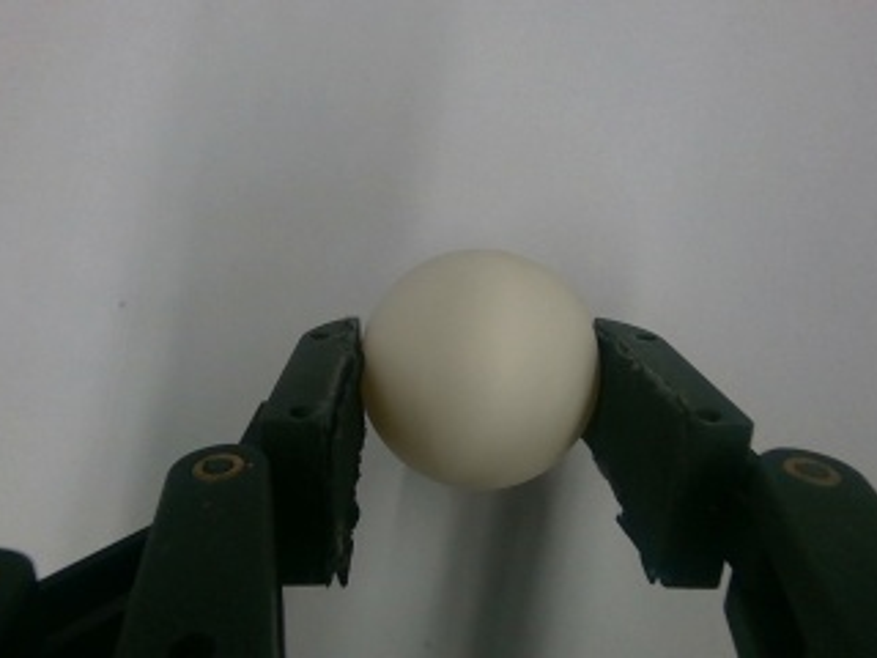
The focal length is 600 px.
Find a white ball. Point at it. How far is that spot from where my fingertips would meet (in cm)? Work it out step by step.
Where the fingertips would meet: at (475, 368), depth: about 11.4 cm
White ball: at (478, 335), depth: about 7.8 cm
Ahead = object depth - fingertip depth = 7.8 - 11.4 = -3.6 cm
Right of the fingertips: about -0.3 cm
Down from the fingertips: about -0.7 cm
Total distance = sqrt(ahead^2 + right^2 + down^2) = sqrt((-3.6)^2 + (-0.3)^2 + (-0.7)^2) = 3.7 cm
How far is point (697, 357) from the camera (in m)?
0.13
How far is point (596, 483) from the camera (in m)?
0.13
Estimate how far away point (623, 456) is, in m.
0.08
